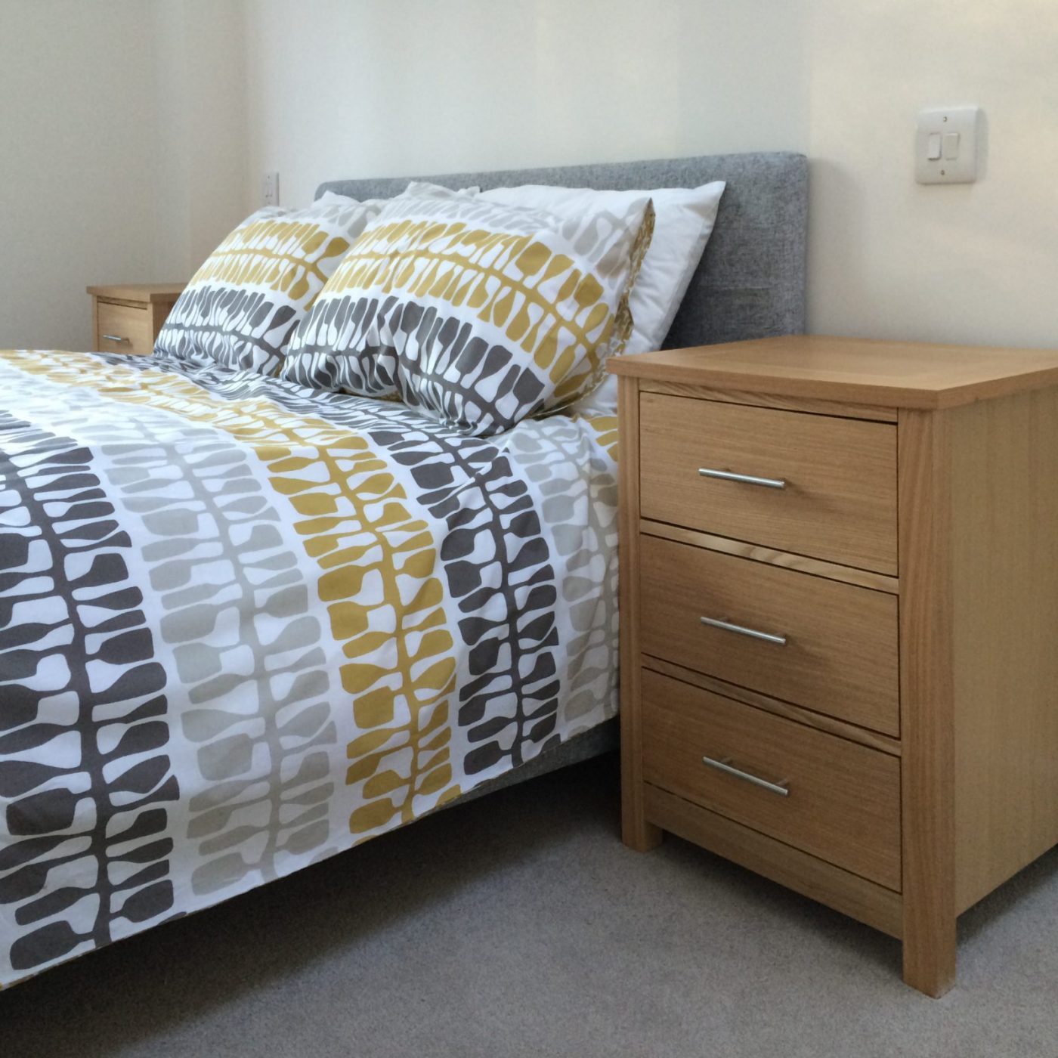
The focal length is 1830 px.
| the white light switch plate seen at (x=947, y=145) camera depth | 2.34 metres |
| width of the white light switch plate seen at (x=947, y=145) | 0.08 metres |
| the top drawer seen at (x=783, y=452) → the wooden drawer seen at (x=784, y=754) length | 0.36 metres |
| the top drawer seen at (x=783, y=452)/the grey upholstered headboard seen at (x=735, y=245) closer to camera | the top drawer |
